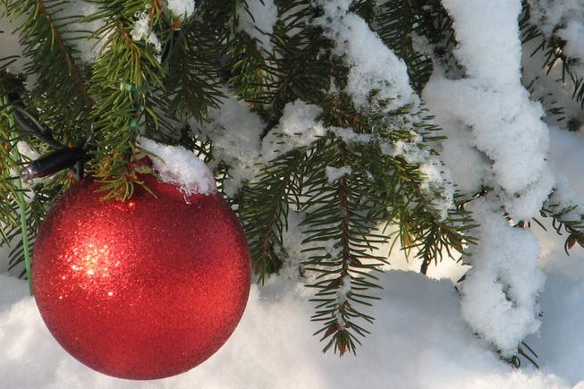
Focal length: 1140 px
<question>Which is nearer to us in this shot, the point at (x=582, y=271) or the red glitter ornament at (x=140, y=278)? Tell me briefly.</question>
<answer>It looks like the red glitter ornament at (x=140, y=278) is nearer.</answer>
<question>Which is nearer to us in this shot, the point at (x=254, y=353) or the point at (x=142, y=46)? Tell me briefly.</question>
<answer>It looks like the point at (x=142, y=46) is nearer.</answer>
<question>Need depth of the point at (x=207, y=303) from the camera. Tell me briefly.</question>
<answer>Somewhere near 0.426 m.</answer>
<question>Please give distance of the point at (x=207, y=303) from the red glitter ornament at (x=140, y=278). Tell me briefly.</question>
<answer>It comes to 0.029 m.</answer>
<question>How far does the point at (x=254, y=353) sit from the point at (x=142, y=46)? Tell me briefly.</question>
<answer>They're about 0.186 m apart.</answer>
